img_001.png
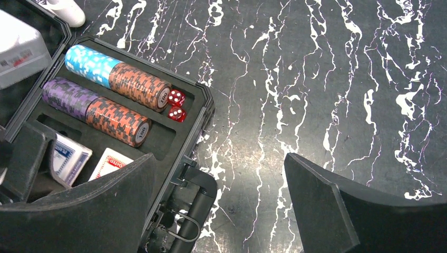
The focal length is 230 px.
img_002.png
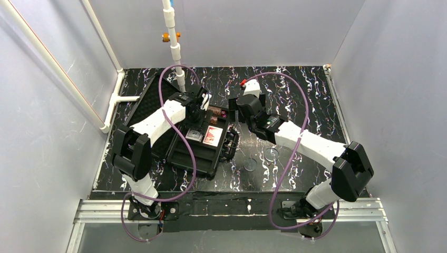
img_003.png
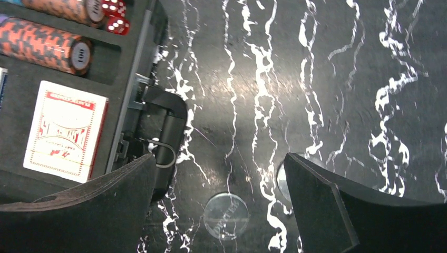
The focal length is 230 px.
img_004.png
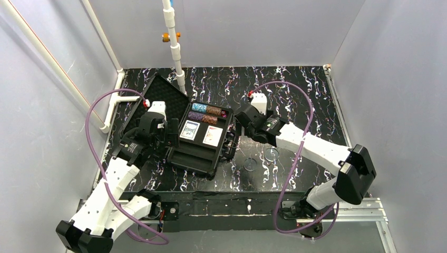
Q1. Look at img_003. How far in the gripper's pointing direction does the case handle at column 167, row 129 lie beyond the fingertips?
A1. About 8.8 centimetres.

